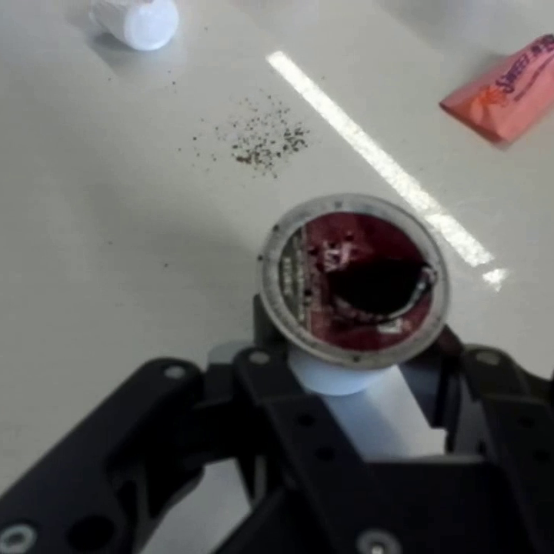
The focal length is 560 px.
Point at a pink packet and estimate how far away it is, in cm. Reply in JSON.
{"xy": [512, 89], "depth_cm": 22.3}
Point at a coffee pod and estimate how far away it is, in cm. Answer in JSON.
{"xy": [354, 278], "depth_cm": 14.8}
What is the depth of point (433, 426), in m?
0.141
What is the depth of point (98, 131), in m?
0.242
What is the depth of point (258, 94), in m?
0.245
